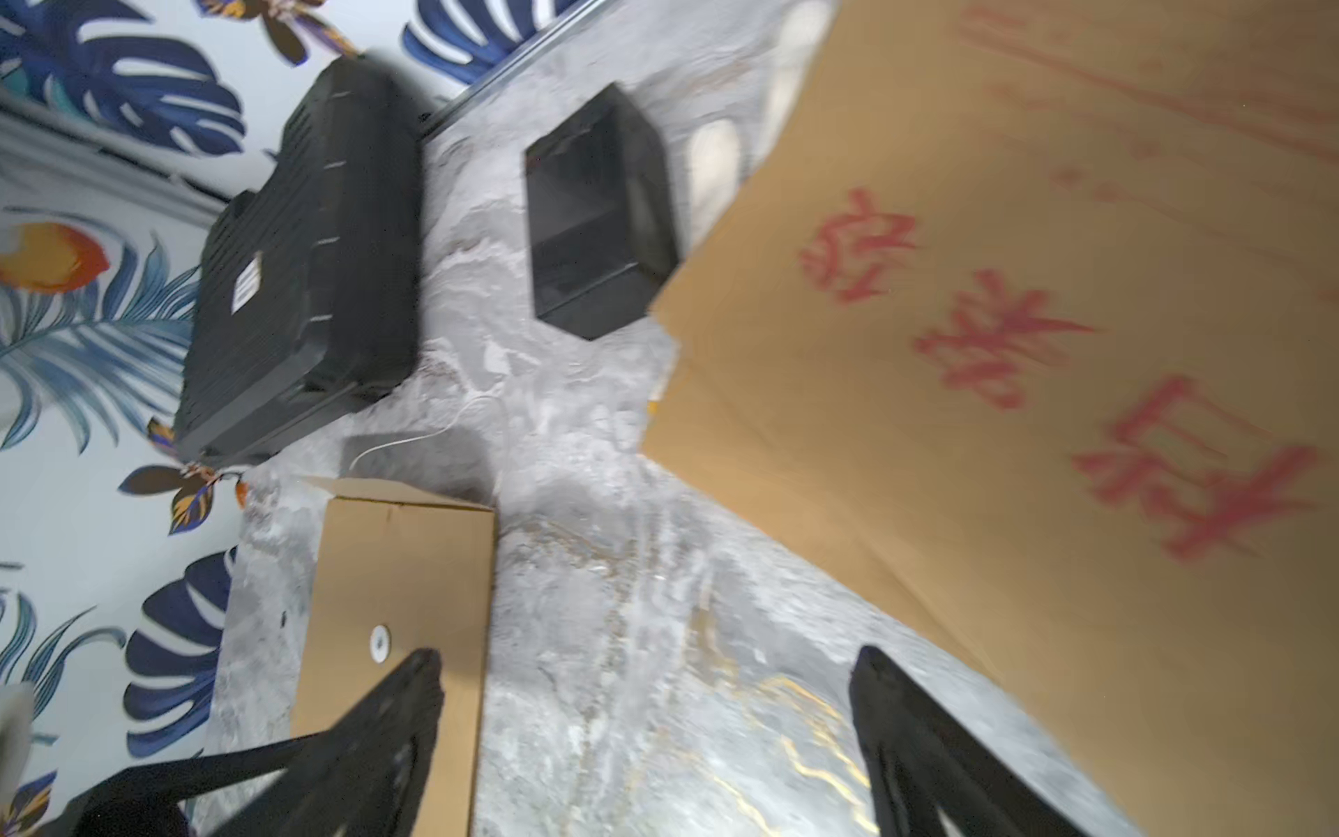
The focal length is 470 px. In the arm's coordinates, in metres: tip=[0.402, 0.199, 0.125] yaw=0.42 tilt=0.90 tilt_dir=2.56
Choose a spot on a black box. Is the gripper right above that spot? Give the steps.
Black box: at (596, 210)
Going straight down, the gripper lands at: (811, 612)
Gap right in the picture: about -0.077 m
Gap up in the picture: about 0.173 m
Picture right, in the arm's axes = (cos(yaw), sin(yaw)) = (cos(0.42), sin(0.42)) = (0.913, 0.408)
Picture up, in the arm's axes = (-sin(yaw), cos(yaw)) = (-0.408, 0.913)
Move = gap right * picture right + gap up * picture up = -0.077 * (0.913, 0.408) + 0.173 * (-0.408, 0.913) = (-0.141, 0.127) m
Target = tip + move = (0.402, 0.199) + (-0.141, 0.127) = (0.261, 0.326) m
Distance to move = sqrt((-0.141)^2 + 0.127^2) = 0.190 m
Lined up (within 0.02 m)? 0.190 >= 0.02, so no
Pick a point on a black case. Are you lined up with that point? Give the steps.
Black case: at (305, 267)
Going straight down, the gripper lands at: (811, 612)
Gap right in the picture: about -0.345 m
Gap up in the picture: about 0.213 m
Picture right, in the arm's axes = (cos(yaw), sin(yaw)) = (cos(0.42), sin(0.42)) = (0.913, 0.408)
Picture up, in the arm's axes = (-sin(yaw), cos(yaw)) = (-0.408, 0.913)
Move = gap right * picture right + gap up * picture up = -0.345 * (0.913, 0.408) + 0.213 * (-0.408, 0.913) = (-0.402, 0.054) m
Target = tip + move = (0.402, 0.199) + (-0.402, 0.054) = (0.000, 0.253) m
Distance to move = sqrt((-0.402)^2 + 0.054^2) = 0.406 m
Lined up (within 0.02 m)? 0.406 >= 0.02, so no
